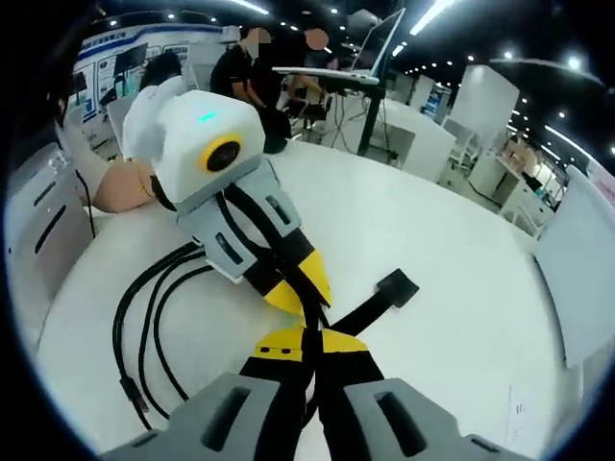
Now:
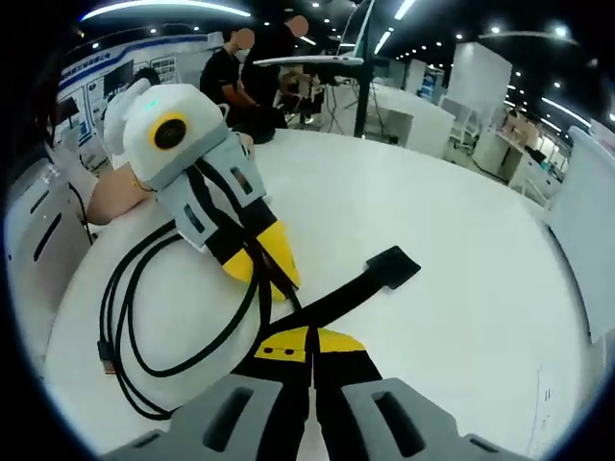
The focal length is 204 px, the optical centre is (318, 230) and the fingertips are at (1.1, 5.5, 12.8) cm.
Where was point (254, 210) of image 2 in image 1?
[293, 240]
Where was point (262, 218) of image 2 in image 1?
[301, 248]
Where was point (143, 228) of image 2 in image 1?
[150, 233]
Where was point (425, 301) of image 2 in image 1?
[422, 319]
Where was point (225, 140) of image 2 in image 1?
[259, 165]
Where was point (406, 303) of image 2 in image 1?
[407, 321]
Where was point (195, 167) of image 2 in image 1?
[222, 193]
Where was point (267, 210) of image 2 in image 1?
[305, 240]
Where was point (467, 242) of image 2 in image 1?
[460, 269]
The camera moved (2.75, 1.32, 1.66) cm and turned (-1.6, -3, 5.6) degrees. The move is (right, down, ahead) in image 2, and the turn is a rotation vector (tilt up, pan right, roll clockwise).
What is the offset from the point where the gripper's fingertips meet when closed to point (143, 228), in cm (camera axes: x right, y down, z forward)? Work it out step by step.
Match in image 1: (150, 233)
Lens distortion: too large to triangulate
Depth by eye ≈ 18.4 cm
Right of the camera ≈ -21.7 cm
Down from the camera ≈ -0.3 cm
Offset = (right, down, depth) − fingertips = (-21.7, -0.3, 18.4) − (1.1, 5.5, 12.8) = (-22.8, -5.8, 5.6) cm
Would the fingertips close on that exact spot? no
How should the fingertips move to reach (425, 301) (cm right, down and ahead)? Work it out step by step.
Match in image 1: (422, 319)
Lens distortion: too large to triangulate
Depth by eye ≈ 14.7 cm
Right of the camera ≈ 9.0 cm
Down from the camera ≈ 5.9 cm
Offset = (right, down, depth) − fingertips = (9.0, 5.9, 14.7) − (1.1, 5.5, 12.8) = (7.9, 0.4, 1.9) cm
Would the fingertips close on that exact spot? no
